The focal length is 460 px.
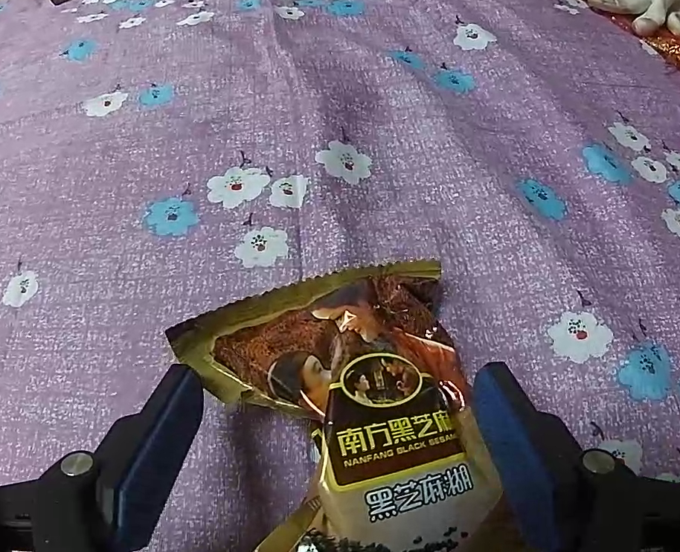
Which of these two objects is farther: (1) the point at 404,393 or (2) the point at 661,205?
(2) the point at 661,205

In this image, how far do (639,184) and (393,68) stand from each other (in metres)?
0.14

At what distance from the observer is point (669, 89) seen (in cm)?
23.7

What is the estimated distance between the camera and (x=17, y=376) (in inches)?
5.42

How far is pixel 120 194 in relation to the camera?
0.18 metres

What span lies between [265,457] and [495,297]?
0.09m

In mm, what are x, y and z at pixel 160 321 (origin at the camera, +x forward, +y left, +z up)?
(152, 63, -16)

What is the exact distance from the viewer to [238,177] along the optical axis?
188 mm

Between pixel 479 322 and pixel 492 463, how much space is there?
0.186ft

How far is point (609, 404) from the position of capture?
0.13 metres

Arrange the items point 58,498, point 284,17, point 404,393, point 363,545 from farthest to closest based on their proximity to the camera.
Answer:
1. point 284,17
2. point 404,393
3. point 363,545
4. point 58,498

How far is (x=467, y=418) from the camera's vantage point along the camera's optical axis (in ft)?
0.36

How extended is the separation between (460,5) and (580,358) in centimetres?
23.9

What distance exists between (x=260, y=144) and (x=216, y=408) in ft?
0.39

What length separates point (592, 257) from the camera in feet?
0.54

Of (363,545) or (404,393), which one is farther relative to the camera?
(404,393)

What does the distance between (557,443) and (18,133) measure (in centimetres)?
29.1

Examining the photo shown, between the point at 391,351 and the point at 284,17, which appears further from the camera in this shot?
the point at 284,17

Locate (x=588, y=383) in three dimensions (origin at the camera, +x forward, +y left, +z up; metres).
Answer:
(0.133, -0.082, -0.036)

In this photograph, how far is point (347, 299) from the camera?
0.13 m

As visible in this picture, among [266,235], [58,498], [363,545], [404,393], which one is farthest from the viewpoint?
[266,235]

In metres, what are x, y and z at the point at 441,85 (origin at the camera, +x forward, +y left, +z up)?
(0.225, -0.054, 0.101)

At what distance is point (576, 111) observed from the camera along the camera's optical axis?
8.16 inches
